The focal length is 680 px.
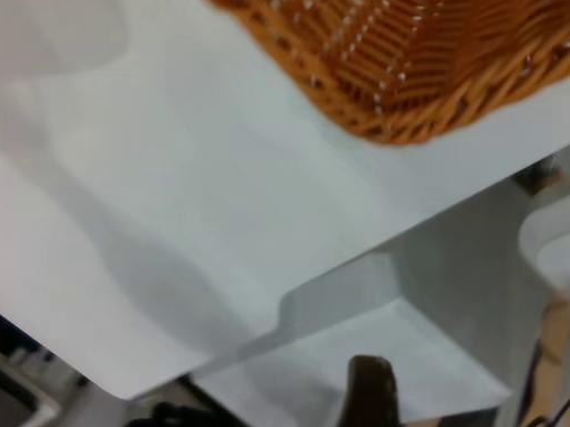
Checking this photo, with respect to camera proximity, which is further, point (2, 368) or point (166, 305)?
point (2, 368)

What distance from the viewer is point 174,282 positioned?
606 millimetres

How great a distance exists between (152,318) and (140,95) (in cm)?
29.8

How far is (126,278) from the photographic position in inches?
25.27

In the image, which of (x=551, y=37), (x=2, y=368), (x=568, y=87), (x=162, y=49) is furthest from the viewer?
(x=2, y=368)

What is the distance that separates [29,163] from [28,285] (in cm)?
23.2

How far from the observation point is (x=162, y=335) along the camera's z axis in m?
0.697

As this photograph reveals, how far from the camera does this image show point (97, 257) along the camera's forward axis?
2.086 ft

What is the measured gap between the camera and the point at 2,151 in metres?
0.577

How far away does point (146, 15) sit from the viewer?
39.4 centimetres

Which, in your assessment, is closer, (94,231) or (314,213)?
(314,213)

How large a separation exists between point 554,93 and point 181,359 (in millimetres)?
511

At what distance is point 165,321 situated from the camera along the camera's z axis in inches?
26.39

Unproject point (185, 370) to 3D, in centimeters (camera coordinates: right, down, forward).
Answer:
(-10.6, 16.9, 73.4)

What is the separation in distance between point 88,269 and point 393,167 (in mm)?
382

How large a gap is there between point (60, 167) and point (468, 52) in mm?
399

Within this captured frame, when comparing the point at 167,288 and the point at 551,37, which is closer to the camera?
the point at 551,37

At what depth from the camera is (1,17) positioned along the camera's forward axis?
45.4 centimetres

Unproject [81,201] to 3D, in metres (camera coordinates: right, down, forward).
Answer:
(-0.170, -0.010, 0.576)

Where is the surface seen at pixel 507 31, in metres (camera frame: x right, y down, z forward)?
(0.075, -0.061, 0.230)

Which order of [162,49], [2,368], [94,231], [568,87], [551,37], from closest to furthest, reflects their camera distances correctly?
1. [551,37]
2. [568,87]
3. [162,49]
4. [94,231]
5. [2,368]

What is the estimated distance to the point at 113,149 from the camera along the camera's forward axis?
0.502m

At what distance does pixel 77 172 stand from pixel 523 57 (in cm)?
40.9
